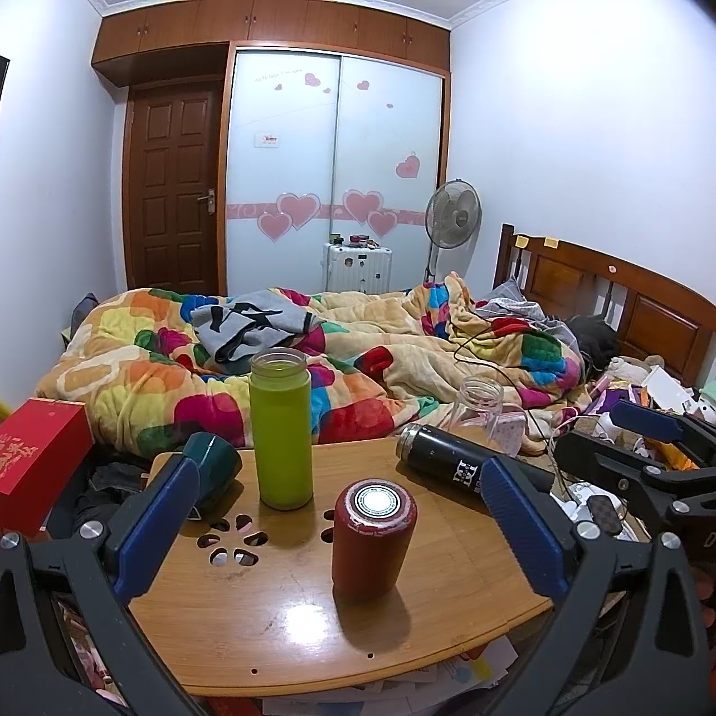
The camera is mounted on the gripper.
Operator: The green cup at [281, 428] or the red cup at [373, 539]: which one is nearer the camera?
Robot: the red cup
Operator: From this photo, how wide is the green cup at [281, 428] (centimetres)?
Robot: about 6.0 centimetres
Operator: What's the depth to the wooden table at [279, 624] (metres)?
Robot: about 0.239 metres
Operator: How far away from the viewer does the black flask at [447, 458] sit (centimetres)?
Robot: about 40.0 centimetres
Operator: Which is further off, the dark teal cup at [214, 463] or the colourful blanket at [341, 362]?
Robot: the colourful blanket
